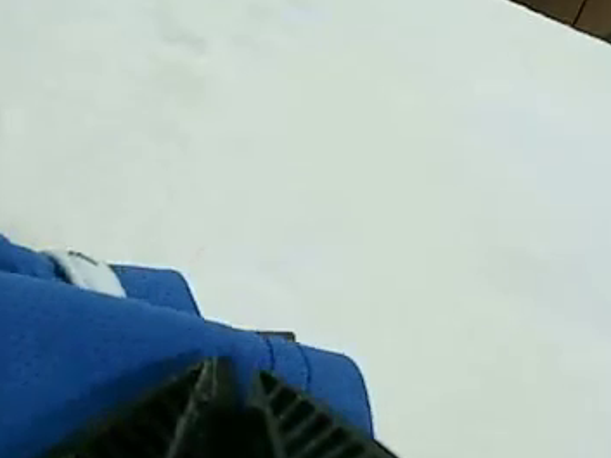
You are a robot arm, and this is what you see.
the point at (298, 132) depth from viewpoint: 23.0 cm.
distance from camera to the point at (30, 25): 19.6 cm.
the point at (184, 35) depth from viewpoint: 22.1 cm.
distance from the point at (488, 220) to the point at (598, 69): 11.2 cm.
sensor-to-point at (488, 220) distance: 26.0 cm.
